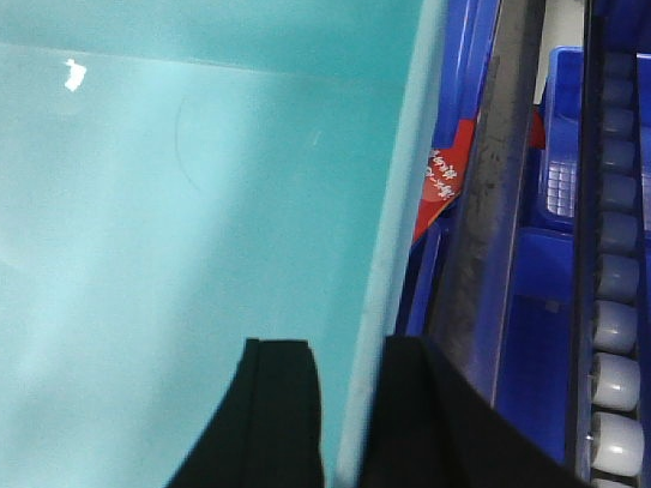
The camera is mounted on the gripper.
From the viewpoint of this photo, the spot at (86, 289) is 217 mm away.
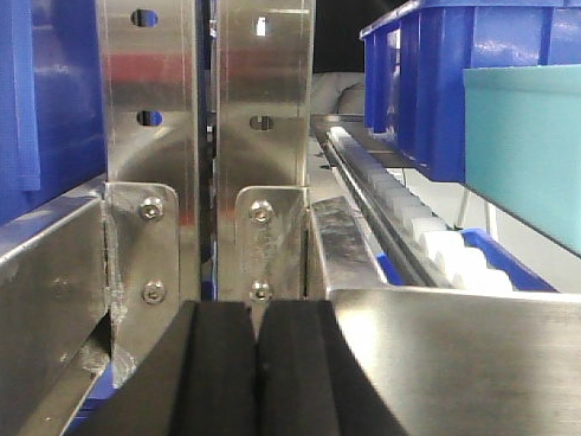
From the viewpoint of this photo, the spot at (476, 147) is 503 mm away.
